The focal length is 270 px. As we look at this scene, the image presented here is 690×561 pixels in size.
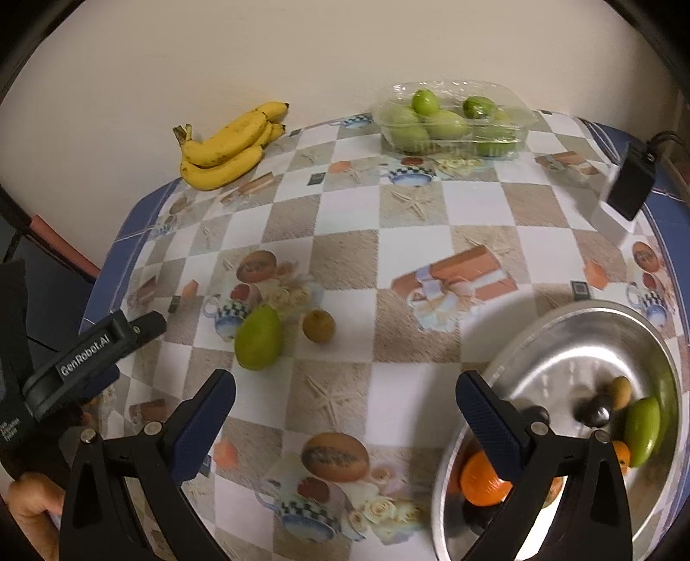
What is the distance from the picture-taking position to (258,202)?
31.6 cm

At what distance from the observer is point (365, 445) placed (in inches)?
6.56

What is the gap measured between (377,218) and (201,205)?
0.31 meters

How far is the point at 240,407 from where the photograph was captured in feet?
0.68

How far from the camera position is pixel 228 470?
181 mm

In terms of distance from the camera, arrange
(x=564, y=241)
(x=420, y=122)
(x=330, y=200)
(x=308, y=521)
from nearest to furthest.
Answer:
(x=308, y=521) → (x=564, y=241) → (x=420, y=122) → (x=330, y=200)

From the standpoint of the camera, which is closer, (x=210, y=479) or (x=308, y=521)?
(x=308, y=521)

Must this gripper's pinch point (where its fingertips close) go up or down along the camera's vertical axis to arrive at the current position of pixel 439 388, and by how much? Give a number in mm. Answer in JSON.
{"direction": "down", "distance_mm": 28}

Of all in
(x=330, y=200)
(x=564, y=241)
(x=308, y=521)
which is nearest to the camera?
(x=308, y=521)

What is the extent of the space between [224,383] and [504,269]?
21.0 cm

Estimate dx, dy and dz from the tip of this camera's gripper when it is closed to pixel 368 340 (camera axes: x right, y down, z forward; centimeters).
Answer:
(1.7, -0.3, 7.1)

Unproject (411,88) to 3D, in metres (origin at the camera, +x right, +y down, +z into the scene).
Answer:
(0.092, -0.285, 0.271)

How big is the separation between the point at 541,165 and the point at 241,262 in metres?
0.37

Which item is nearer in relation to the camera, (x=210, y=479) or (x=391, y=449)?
(x=391, y=449)

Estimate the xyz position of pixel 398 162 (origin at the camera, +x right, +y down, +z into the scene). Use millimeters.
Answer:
(63, -154, 273)

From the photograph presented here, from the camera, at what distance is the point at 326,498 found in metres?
0.15

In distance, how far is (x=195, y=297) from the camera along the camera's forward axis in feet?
0.92

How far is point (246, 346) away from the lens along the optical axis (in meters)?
0.19

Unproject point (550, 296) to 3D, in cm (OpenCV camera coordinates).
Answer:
(16.7, 0.0, 16.5)

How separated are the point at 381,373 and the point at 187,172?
440 millimetres

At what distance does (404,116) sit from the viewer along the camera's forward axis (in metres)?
0.24

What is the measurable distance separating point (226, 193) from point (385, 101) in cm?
26.9

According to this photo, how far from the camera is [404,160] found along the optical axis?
0.27m

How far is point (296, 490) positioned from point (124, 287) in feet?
1.50

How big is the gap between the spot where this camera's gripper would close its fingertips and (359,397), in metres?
0.07

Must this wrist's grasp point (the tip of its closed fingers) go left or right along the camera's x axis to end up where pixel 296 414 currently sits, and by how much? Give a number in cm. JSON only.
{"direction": "left", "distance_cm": 3.9}

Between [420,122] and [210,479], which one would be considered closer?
[210,479]
